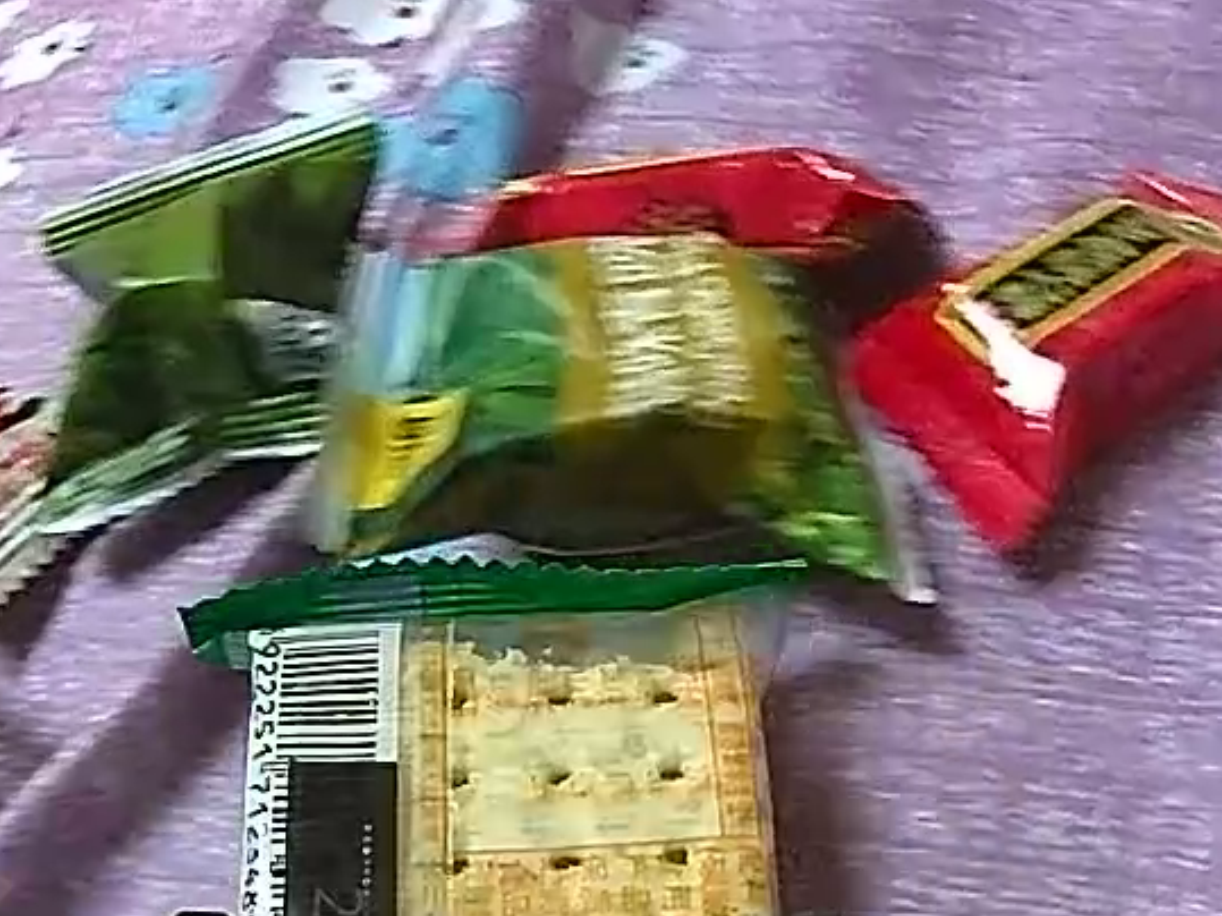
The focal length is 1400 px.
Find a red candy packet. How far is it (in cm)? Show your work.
Location: (790, 202)
Endpoints: (499, 192), (914, 209)
Apparent span = sqrt((914 - 499)^2 + (209 - 192)^2) = 415 px
Actual span ≈ 5.3 cm
Depth = focal length * actual span / apparent span = 1400 * 5.3 / 415 = 17.9 cm
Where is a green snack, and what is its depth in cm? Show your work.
Location: (576, 397)
Endpoints: (375, 382), (850, 415)
Apparent span = sqrt((850 - 375)^2 + (415 - 382)^2) = 476 px
Actual span ≈ 5.2 cm
Depth = focal length * actual span / apparent span = 1400 * 5.2 / 476 = 15.3 cm
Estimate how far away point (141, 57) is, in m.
0.253
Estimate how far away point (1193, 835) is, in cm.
12.9
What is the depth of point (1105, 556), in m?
0.150
